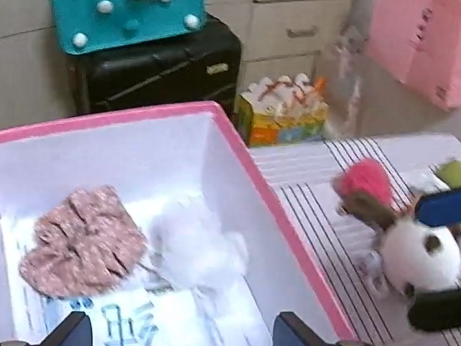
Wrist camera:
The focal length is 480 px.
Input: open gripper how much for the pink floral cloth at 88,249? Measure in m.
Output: 0.100 metres.
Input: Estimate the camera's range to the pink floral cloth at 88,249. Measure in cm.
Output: 36.6 centimetres.
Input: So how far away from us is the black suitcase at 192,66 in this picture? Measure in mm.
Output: 934 millimetres.
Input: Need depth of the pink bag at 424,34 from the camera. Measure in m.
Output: 0.933 metres.
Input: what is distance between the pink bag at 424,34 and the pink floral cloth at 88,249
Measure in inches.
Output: 37.3 inches.
